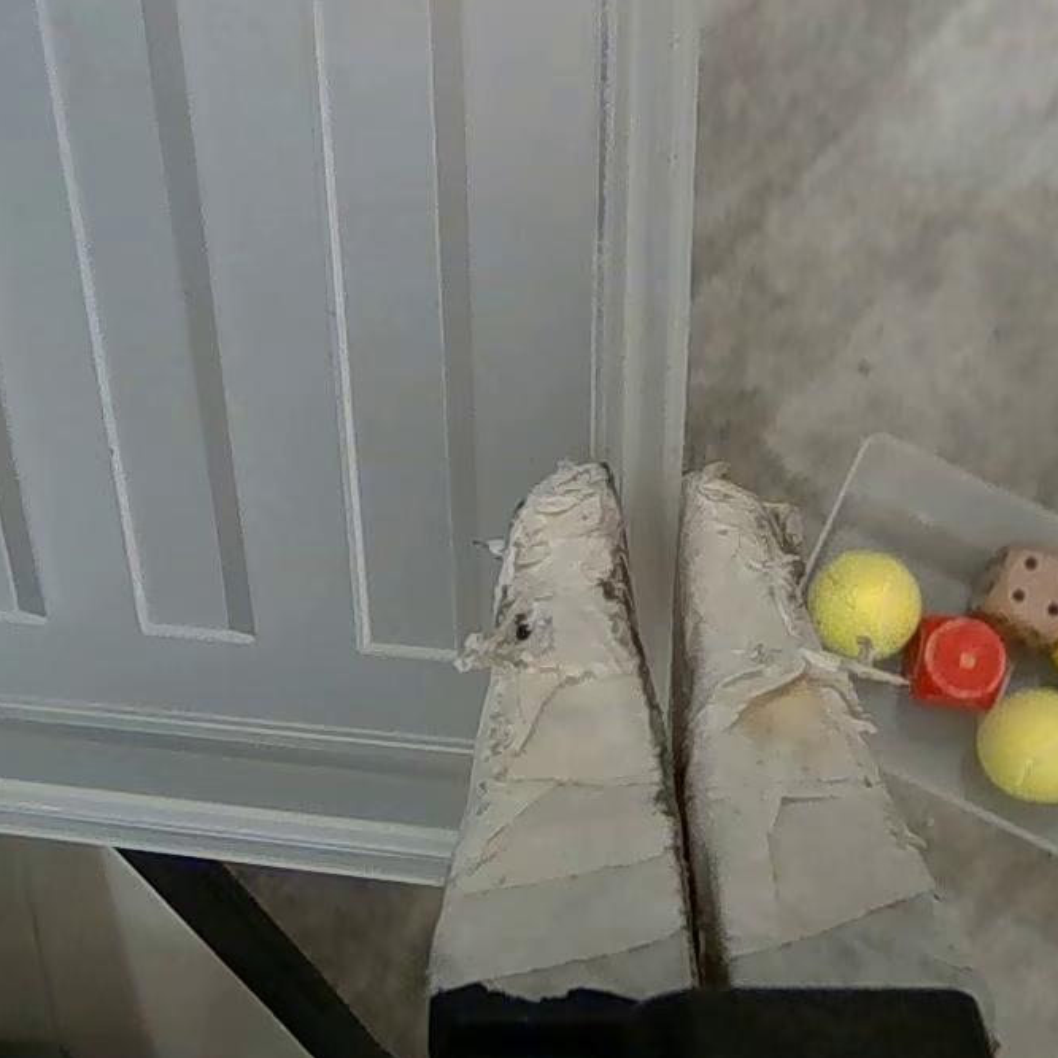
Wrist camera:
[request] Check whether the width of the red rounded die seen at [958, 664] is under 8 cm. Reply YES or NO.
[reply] YES
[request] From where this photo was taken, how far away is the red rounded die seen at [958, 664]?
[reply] 59.1 cm
